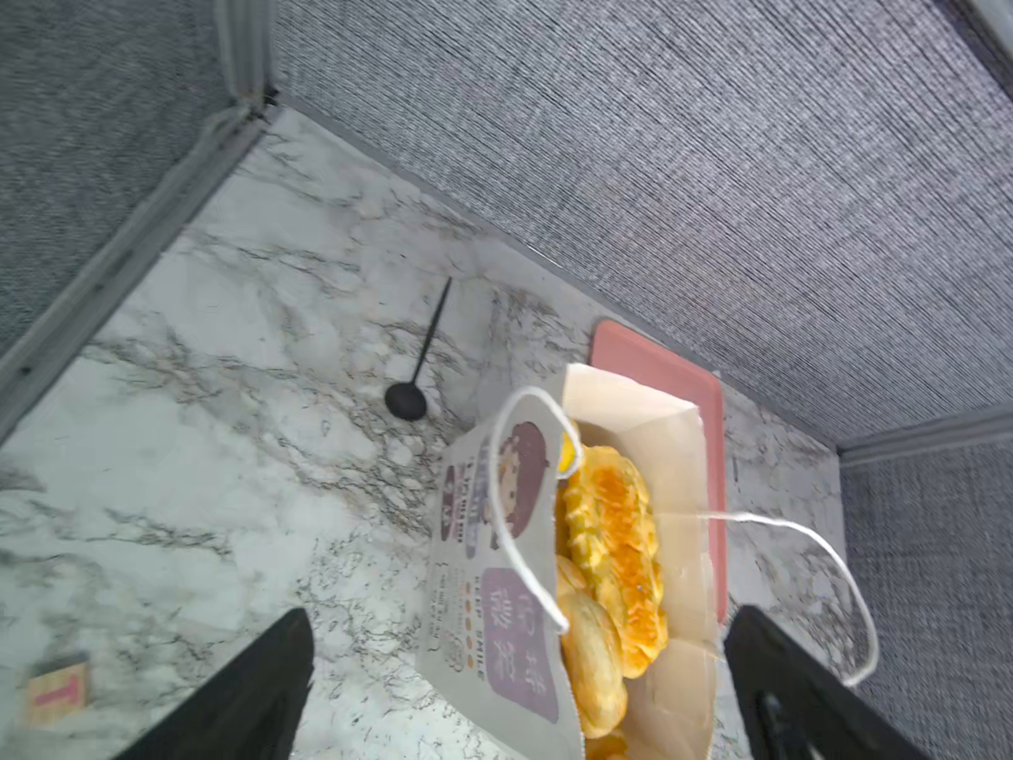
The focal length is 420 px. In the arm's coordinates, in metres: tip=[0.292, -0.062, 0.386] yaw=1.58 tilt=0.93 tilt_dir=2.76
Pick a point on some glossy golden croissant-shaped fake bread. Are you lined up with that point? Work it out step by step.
Glossy golden croissant-shaped fake bread: at (612, 534)
Going straight down, the gripper lands at: (330, 583)
Offset right in the image ~ 0.145 m
Offset up in the image ~ 0.032 m
Image right, in the arm's axes = (cos(yaw), sin(yaw)) = (cos(1.58), sin(1.58)) = (-0.009, 1.000)
Image up, in the arm's axes = (-sin(yaw), cos(yaw)) = (-1.000, -0.009)
Move = offset right * image right + offset up * image up = 0.145 * (-0.009, 1.000) + 0.032 * (-1.000, -0.009) = (-0.033, 0.145) m
Target = tip + move = (0.292, -0.062) + (-0.033, 0.145) = (0.259, 0.083) m
Length of the move = sqrt((-0.033)**2 + 0.145**2) = 0.149 m
Lined up (within 0.02 m)? 0.149 >= 0.02, so no
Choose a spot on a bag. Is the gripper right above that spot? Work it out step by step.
Bag: at (494, 624)
Going straight down, the gripper lands at: (330, 583)
Offset right in the image ~ 0.086 m
Offset up in the image ~ -0.020 m
Image right, in the arm's axes = (cos(yaw), sin(yaw)) = (cos(1.58), sin(1.58)) = (-0.009, 1.000)
Image up, in the arm's axes = (-sin(yaw), cos(yaw)) = (-1.000, -0.009)
Move = offset right * image right + offset up * image up = 0.086 * (-0.009, 1.000) + (-0.020) * (-1.000, -0.009) = (0.019, 0.086) m
Target = tip + move = (0.292, -0.062) + (0.019, 0.086) = (0.311, 0.024) m
Length of the move = sqrt(0.019**2 + 0.086**2) = 0.088 m
Lined up (within 0.02 m)? 0.088 >= 0.02, so no
